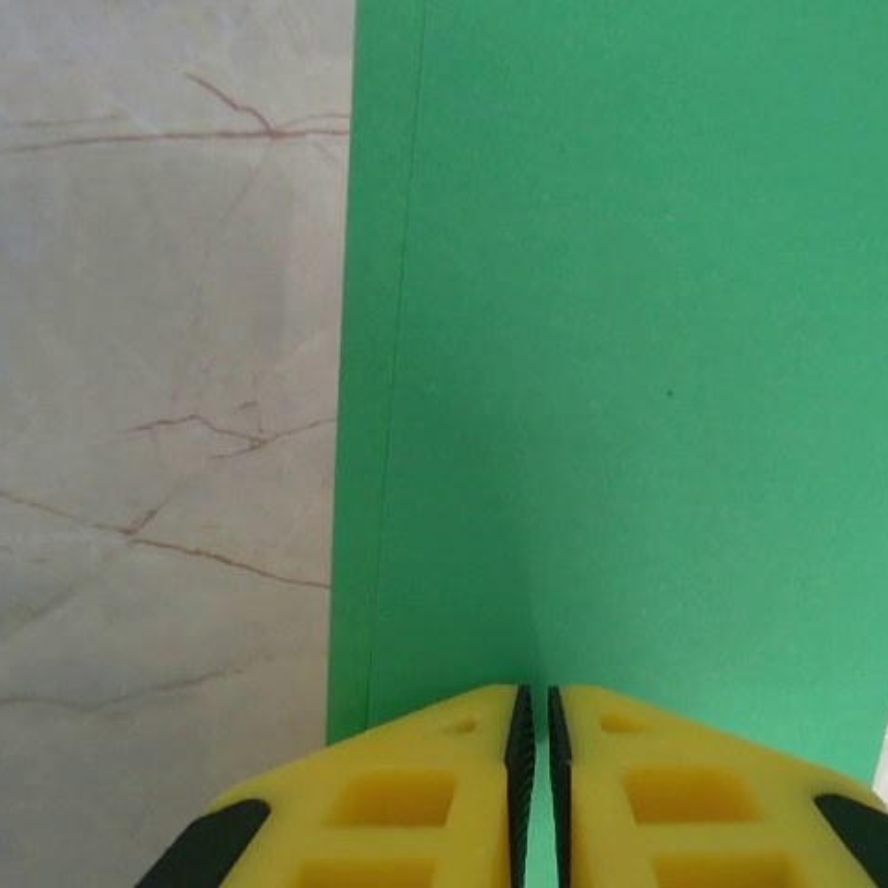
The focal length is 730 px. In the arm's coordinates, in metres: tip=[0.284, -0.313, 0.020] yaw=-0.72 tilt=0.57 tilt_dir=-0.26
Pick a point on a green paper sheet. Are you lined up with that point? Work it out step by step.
Green paper sheet: pixel (663, 235)
Going straight down, the gripper lands at: (530, 713)
Error right in the picture ≈ 0.017 m
Error up in the picture ≈ 0.061 m
Picture right, in the arm's axes = (cos(yaw), sin(yaw)) = (cos(-0.72), sin(-0.72)) = (0.752, -0.659)
Picture up, in the arm's axes = (-sin(yaw), cos(yaw)) = (0.659, 0.752)
Move = error right × picture right + error up × picture up = 0.017 × (0.752, -0.659) + 0.061 × (0.659, 0.752) = (0.053, 0.035) m
Goal = tip + move = (0.284, -0.313) + (0.053, 0.035) = (0.337, -0.278) m
Distance to move = √(0.053² + 0.035²) = 0.064 m
Lined up (within 0.02 m)? 0.064 ≥ 0.02, so no
